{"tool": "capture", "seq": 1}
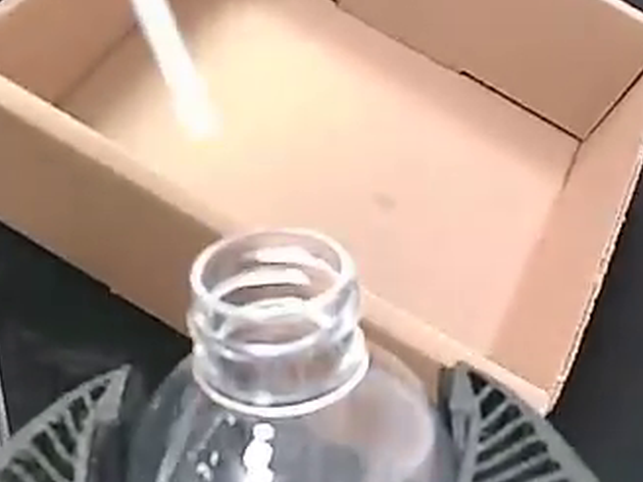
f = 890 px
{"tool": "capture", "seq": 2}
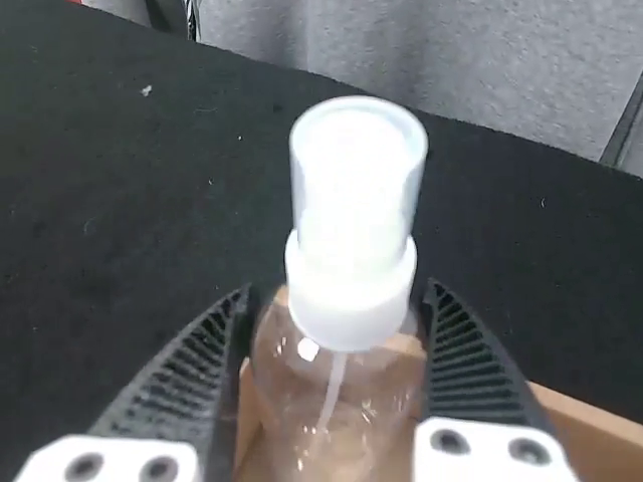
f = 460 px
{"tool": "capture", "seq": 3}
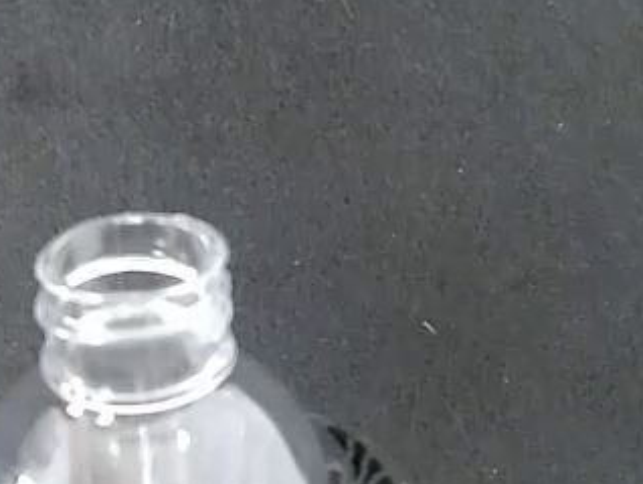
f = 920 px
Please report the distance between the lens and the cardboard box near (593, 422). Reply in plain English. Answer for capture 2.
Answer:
Roughly 13.7cm from the viewpoint.
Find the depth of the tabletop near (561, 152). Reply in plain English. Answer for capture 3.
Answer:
Approximately 21.0cm.
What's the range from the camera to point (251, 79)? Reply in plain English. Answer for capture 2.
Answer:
It's about 30.8cm away.
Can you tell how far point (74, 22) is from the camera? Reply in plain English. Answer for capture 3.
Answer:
About 19.5cm.
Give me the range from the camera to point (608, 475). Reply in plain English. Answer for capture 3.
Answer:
It's roughly 21.2cm from the lens.
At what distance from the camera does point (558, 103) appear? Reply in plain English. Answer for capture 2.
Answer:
About 37.5cm from the camera.
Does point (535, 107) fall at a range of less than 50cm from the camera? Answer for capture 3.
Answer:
yes
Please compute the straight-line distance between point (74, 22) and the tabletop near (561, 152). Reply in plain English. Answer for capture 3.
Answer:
It's about 10.8cm.
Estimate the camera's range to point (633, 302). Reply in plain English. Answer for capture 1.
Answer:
I'd say 29.0cm.
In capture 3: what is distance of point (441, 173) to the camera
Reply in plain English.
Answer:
Roughly 20.6cm from the viewpoint.
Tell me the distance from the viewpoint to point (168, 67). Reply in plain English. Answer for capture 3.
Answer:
About 19.7cm.
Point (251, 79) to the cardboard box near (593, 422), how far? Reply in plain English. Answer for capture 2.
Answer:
That's roughly 26.7cm.
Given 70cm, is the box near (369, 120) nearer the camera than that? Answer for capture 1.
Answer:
yes
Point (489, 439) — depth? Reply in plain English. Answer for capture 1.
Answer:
Maybe 11.0cm.
